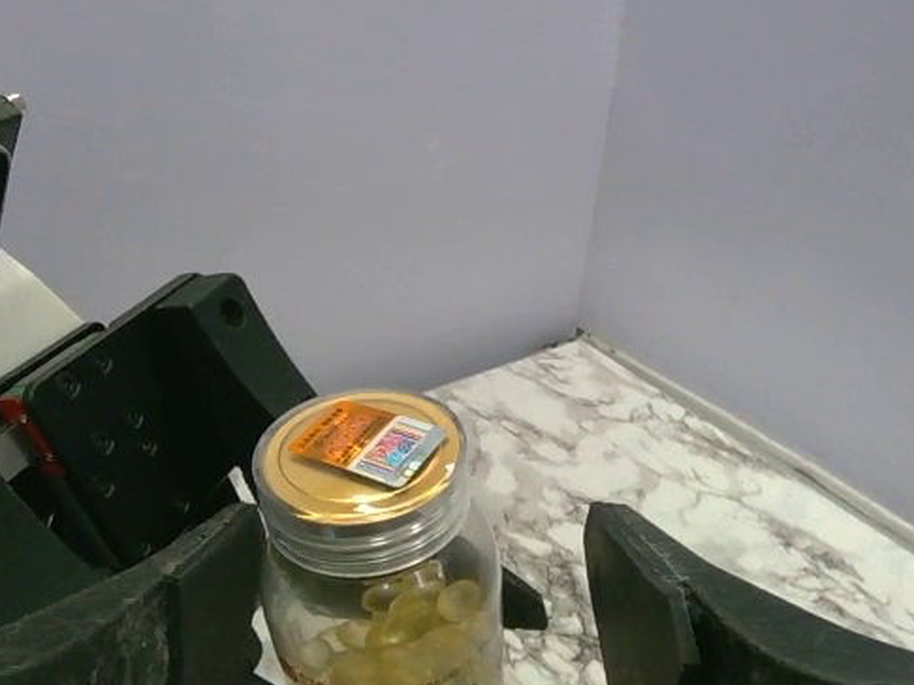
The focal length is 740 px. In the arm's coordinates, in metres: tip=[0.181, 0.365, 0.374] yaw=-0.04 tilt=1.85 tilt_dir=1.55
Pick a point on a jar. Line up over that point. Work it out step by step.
Jar: pixel (382, 573)
Going straight down, the gripper lands at: (424, 517)
Gap right in the image ≈ -0.007 m
Gap up in the image ≈ -0.020 m
Image right, in the arm's axes = (cos(yaw), sin(yaw)) = (cos(-0.04), sin(-0.04)) = (0.999, -0.040)
Image up, in the arm's axes = (-sin(yaw), cos(yaw)) = (0.040, 0.999)
Move = gap right · image right + gap up · image up = -0.007 · (0.999, -0.040) + (-0.020) · (0.040, 0.999) = (-0.008, -0.020) m
New position = tip + move = (0.181, 0.365) + (-0.008, -0.020) = (0.173, 0.345) m
Length of the move = √((-0.008)² + (-0.020)²) = 0.022 m
Lined up already (within 0.02 m)? 0.022 ≥ 0.02, so no
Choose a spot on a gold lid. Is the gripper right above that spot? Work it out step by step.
Gold lid: pixel (318, 493)
Going straight down, the gripper lands at: (424, 517)
Gap right in the image ≈ -0.018 m
Gap up in the image ≈ -0.015 m (measured in the arm's xy plane; from this camera angle, the point appears above the landing spot)
Image right, in the arm's axes = (cos(yaw), sin(yaw)) = (cos(-0.04), sin(-0.04)) = (0.999, -0.040)
Image up, in the arm's axes = (-sin(yaw), cos(yaw)) = (0.040, 0.999)
Move = gap right · image right + gap up · image up = -0.018 · (0.999, -0.040) + (-0.015) · (0.040, 0.999) = (-0.019, -0.014) m
New position = tip + move = (0.181, 0.365) + (-0.019, -0.014) = (0.162, 0.351) m
Length of the move = √((-0.019)² + (-0.014)²) = 0.024 m
Lined up (within 0.02 m)? 0.024 ≥ 0.02, so no
